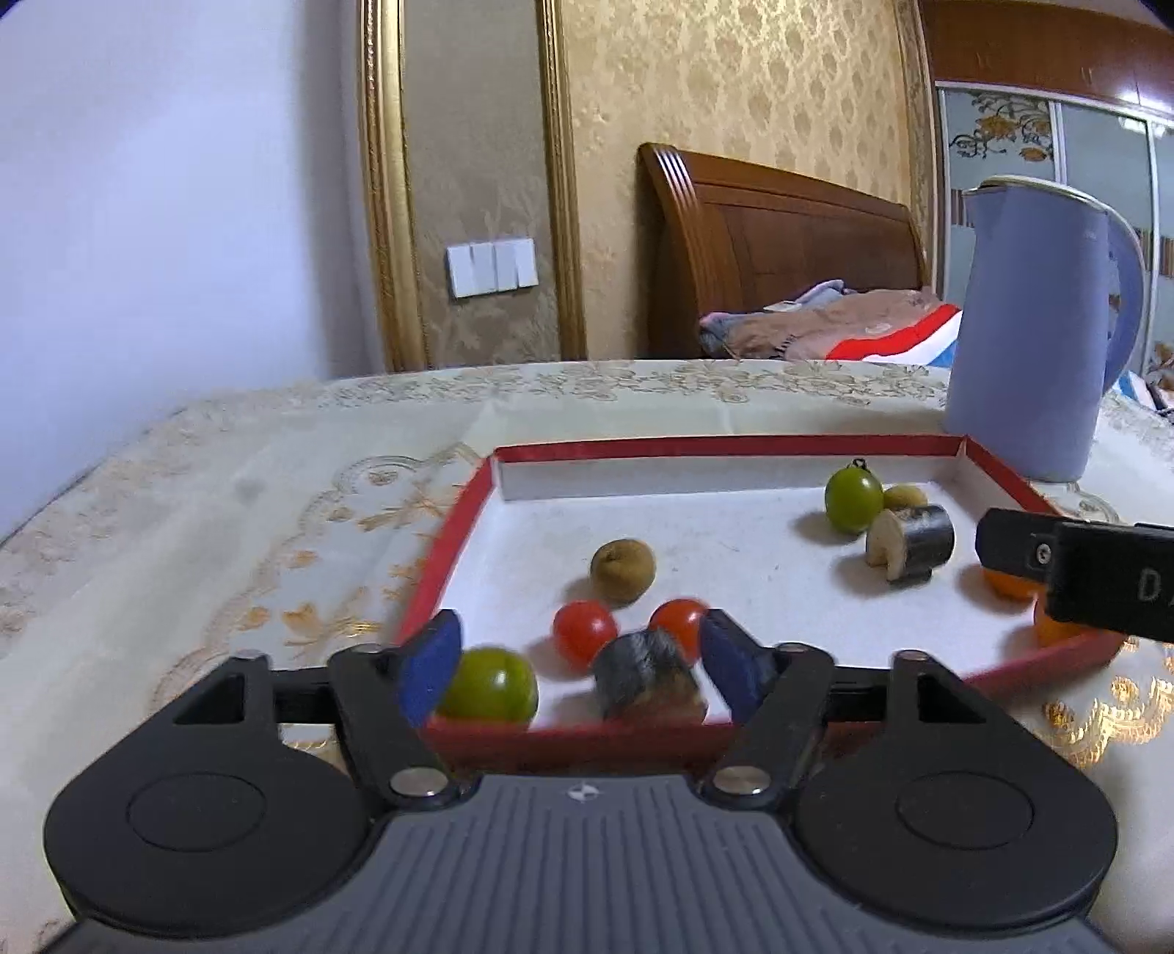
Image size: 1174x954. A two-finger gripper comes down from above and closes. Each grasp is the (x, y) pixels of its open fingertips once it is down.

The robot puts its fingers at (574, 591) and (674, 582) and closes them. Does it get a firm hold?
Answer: Yes

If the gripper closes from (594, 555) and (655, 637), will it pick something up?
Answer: No

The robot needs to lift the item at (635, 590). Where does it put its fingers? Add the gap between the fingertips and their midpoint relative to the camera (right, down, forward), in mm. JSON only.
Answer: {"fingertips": [[580, 583], [668, 587]], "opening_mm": 41, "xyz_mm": [19, 45, 248]}

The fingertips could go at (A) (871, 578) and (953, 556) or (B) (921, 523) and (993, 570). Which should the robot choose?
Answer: A

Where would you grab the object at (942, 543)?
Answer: [[846, 540], [964, 577]]

